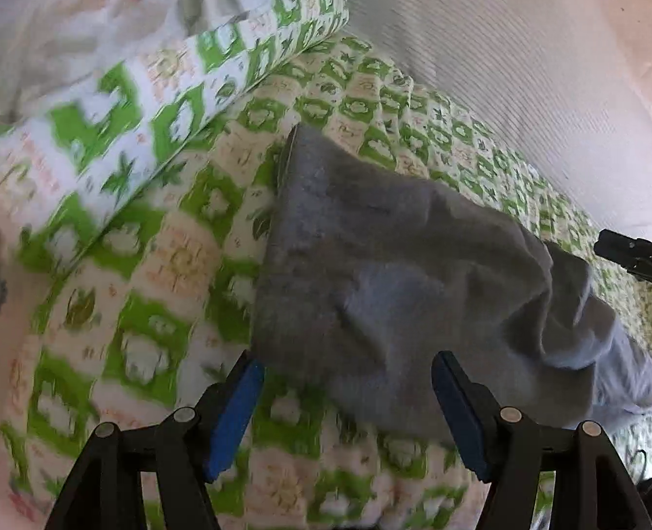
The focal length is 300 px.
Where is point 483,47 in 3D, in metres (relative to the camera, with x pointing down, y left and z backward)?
(-0.350, -0.241, -0.332)

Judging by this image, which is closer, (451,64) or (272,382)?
(272,382)

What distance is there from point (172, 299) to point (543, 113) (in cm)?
60.0

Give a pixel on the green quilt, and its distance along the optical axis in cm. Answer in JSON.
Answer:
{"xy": [166, 297], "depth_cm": 12.7}

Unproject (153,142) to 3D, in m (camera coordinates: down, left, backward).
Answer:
(-0.065, 0.092, -0.130)

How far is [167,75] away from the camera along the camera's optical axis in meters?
0.117

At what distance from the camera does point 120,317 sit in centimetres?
11.3

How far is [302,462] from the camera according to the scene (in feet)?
0.402

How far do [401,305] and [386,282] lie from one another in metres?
0.015

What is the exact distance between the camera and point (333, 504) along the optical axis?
0.116 metres

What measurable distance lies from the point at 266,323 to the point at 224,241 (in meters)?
0.053

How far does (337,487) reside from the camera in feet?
0.396

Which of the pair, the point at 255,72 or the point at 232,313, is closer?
the point at 232,313

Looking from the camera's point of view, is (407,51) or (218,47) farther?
(407,51)

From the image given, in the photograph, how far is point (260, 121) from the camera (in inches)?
7.88

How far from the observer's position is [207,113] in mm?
163

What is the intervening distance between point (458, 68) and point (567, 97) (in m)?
0.220

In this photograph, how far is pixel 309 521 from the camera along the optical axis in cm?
10.8
